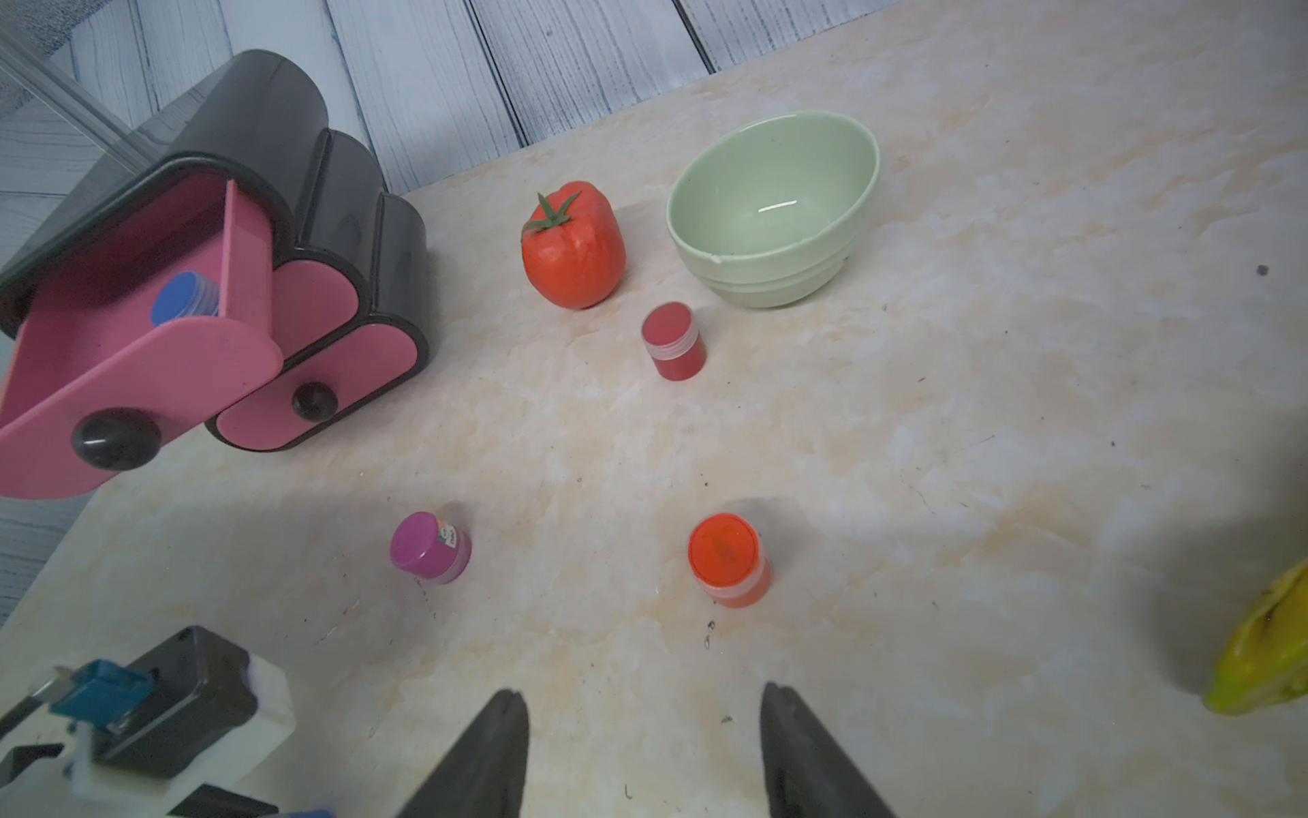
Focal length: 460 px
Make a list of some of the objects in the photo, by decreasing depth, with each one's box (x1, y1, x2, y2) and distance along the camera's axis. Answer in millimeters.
1. red tomato: [520, 181, 626, 309], 300 mm
2. light green bowl: [667, 112, 879, 307], 297 mm
3. red jar: [642, 302, 706, 381], 260 mm
4. purple jar: [390, 511, 472, 584], 253 mm
5. black pink drawer organizer: [0, 51, 429, 498], 253 mm
6. orange jar: [688, 513, 772, 608], 191 mm

